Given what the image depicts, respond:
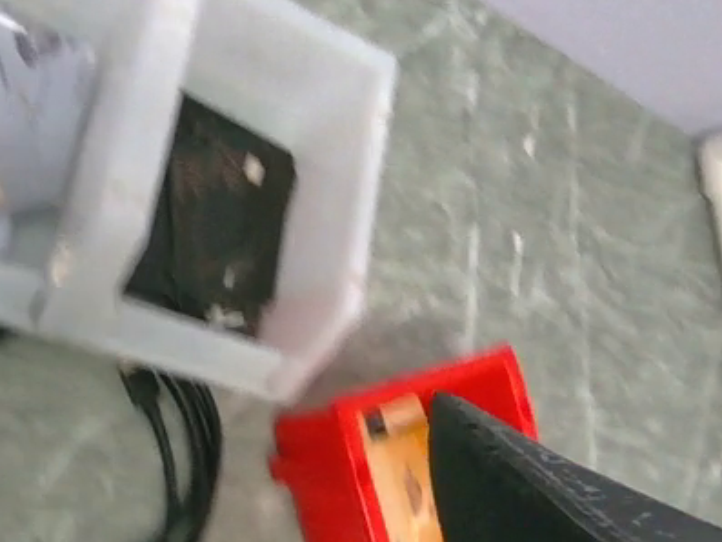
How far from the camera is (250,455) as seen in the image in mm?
409

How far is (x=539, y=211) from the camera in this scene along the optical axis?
0.584 metres

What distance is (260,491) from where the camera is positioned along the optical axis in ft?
1.342

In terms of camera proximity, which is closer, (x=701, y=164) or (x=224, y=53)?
(x=224, y=53)

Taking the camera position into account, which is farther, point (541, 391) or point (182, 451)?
point (541, 391)

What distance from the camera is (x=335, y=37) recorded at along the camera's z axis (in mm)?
398

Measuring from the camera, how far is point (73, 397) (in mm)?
359

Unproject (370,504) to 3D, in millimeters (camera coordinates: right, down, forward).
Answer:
(3, 105, 354)

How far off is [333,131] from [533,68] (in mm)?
242

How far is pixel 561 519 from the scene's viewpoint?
93 mm

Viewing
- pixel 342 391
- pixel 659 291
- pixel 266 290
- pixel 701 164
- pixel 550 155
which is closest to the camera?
pixel 266 290

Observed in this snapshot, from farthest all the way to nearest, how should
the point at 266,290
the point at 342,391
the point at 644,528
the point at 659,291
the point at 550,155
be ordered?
the point at 659,291 → the point at 550,155 → the point at 342,391 → the point at 266,290 → the point at 644,528

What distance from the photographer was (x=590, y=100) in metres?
0.644

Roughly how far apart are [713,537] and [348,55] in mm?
347

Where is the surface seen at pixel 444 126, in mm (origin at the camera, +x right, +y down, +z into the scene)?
(52, -95, 545)

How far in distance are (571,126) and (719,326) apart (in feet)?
0.694

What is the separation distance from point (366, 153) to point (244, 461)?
6.70 inches

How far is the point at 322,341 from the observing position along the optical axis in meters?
0.377

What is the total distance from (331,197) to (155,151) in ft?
0.358

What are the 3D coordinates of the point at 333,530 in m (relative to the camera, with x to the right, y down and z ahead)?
(-0.014, 0.130, 0.391)

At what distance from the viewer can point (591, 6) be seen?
59.1 centimetres

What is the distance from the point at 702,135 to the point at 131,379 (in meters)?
0.545

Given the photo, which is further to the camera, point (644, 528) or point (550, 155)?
point (550, 155)
